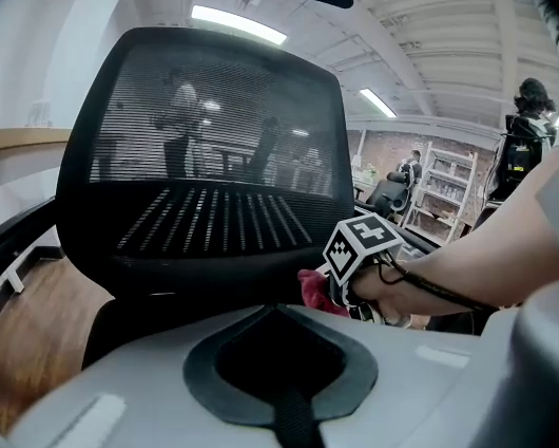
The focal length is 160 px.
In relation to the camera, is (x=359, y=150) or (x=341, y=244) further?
(x=359, y=150)

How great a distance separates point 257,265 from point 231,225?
0.102 m

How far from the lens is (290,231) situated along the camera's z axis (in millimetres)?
284

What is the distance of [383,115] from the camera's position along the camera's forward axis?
3.552 metres

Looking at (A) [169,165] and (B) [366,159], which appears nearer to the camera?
(A) [169,165]

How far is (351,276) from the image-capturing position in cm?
18.9

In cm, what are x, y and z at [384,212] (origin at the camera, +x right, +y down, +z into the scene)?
(157.9, -17.4, 218.1)

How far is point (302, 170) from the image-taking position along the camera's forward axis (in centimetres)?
27.3

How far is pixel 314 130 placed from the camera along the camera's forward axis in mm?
279

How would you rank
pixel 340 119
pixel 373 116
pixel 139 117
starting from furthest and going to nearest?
pixel 373 116
pixel 340 119
pixel 139 117

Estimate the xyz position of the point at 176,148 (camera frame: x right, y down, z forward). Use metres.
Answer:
(-0.138, -0.104, 0.182)

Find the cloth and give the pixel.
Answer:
(317, 287)

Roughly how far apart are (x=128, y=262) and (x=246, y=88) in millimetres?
333

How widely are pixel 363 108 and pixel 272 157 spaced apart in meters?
5.097

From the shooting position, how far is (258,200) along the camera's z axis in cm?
25.2

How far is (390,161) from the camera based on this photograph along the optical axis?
3720 millimetres

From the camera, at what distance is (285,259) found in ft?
1.024

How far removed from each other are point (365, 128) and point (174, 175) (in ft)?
18.499
